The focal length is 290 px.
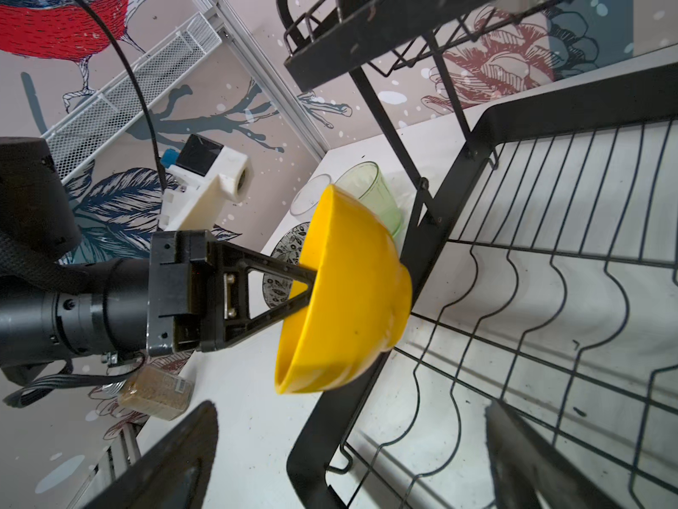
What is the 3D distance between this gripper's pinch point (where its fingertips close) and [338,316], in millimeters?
41

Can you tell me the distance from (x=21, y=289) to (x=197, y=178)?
112 millimetres

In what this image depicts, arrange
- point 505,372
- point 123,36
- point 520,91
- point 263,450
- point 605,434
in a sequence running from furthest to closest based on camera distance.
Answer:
1. point 123,36
2. point 520,91
3. point 263,450
4. point 505,372
5. point 605,434

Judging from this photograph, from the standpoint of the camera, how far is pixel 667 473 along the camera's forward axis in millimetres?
150

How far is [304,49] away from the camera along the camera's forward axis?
14.8cm

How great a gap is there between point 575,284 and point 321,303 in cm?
20.8

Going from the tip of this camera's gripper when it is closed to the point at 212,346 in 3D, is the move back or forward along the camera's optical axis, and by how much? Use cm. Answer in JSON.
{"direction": "forward", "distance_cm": 8.2}

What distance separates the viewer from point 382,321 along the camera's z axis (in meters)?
0.141

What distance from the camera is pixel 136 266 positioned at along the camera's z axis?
0.191m

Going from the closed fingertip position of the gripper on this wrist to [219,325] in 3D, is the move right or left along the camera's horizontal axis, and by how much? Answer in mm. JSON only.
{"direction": "left", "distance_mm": 76}

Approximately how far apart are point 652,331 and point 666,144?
0.535ft

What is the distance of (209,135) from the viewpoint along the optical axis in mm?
646

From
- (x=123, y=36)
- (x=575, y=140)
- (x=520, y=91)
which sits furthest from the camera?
(x=123, y=36)

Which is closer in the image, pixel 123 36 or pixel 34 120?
pixel 34 120

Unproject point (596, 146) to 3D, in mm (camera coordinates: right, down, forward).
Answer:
(253, -99, 265)

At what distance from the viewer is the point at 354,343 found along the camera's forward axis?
0.134m

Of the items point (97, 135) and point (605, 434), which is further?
point (97, 135)

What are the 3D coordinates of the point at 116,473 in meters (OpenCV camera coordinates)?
(-0.372, 0.344, 0.501)

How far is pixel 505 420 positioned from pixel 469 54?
1.800ft

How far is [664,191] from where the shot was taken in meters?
0.206

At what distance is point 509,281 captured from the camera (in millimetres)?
244

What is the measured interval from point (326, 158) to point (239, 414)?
56.6cm

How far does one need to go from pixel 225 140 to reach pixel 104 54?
0.231 m

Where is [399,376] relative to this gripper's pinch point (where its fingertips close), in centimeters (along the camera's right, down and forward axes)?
(5.7, 6.3, 18.4)

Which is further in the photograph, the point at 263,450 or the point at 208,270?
the point at 263,450

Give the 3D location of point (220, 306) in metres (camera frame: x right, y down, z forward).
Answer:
(-0.073, 0.030, 0.182)

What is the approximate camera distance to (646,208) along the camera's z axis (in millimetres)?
208
